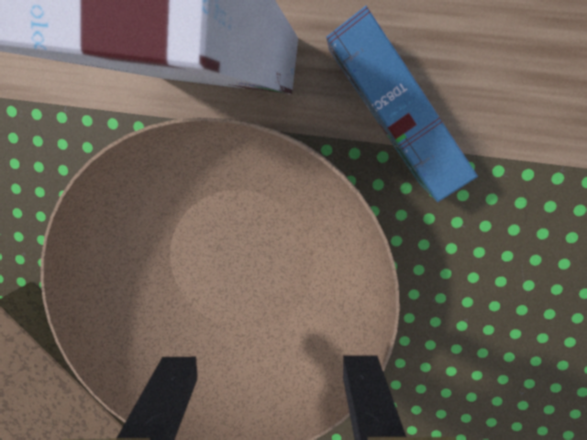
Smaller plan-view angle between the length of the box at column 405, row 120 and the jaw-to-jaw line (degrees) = 54
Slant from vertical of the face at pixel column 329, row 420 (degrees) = 3
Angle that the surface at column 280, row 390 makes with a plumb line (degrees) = 39
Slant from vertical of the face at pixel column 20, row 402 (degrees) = 90
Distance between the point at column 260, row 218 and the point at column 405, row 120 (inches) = 3.8
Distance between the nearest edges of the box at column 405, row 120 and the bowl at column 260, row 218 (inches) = 1.0
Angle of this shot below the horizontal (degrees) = 74
